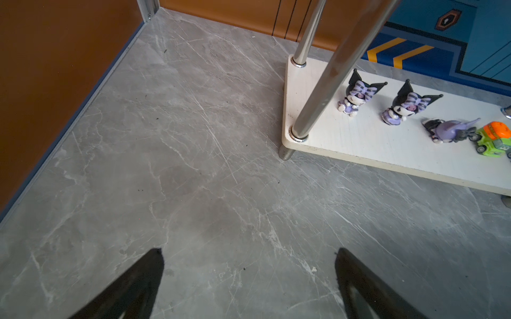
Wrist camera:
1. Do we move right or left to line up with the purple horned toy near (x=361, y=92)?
I'm going with right.
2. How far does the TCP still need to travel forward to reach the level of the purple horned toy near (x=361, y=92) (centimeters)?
Something like 21.0 centimeters.
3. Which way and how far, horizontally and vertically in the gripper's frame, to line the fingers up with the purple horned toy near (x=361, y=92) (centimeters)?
The gripper should go 16.2 centimeters right and 4.9 centimeters up.
